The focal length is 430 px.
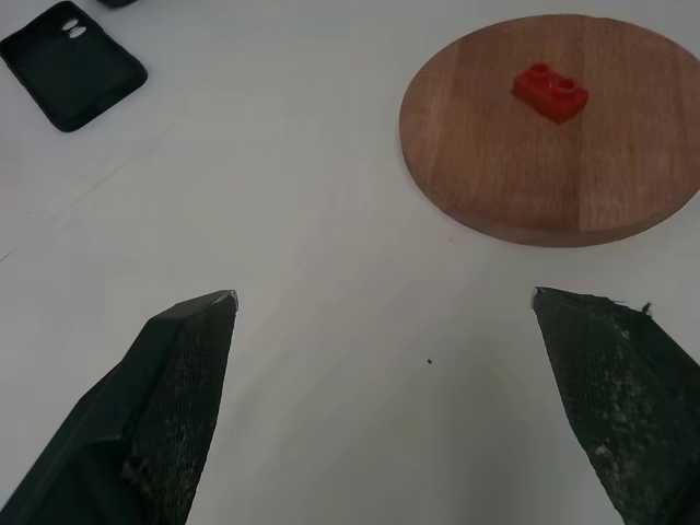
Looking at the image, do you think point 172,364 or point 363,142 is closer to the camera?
point 172,364

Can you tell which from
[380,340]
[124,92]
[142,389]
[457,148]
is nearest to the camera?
[142,389]

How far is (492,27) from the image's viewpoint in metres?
0.238

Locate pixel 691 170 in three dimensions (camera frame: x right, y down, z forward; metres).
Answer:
(0.139, -0.038, 0.173)

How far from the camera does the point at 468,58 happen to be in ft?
0.753

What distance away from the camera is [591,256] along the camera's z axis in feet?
0.570

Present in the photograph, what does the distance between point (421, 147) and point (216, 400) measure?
0.158 m

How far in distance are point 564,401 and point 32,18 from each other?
19.88 inches

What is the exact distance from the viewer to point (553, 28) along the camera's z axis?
0.748ft

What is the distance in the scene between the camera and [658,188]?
0.172 metres

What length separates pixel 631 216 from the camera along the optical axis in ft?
0.553

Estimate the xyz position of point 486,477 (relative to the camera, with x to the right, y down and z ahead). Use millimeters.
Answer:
(38, 60, 120)

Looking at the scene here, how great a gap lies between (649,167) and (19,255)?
0.325 metres

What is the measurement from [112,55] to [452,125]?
27.2 centimetres

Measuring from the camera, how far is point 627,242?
0.569 feet

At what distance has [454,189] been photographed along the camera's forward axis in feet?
0.626

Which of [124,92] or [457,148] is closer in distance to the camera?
[457,148]

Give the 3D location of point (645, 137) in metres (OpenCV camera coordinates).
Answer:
(0.128, -0.055, 0.185)

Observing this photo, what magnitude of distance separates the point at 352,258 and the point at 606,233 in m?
0.104

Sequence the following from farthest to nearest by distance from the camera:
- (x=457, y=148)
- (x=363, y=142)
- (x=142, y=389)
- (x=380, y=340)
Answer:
(x=363, y=142)
(x=457, y=148)
(x=380, y=340)
(x=142, y=389)

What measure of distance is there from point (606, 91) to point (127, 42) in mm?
338

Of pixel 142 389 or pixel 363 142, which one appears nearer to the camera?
pixel 142 389

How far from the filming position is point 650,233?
6.84 inches
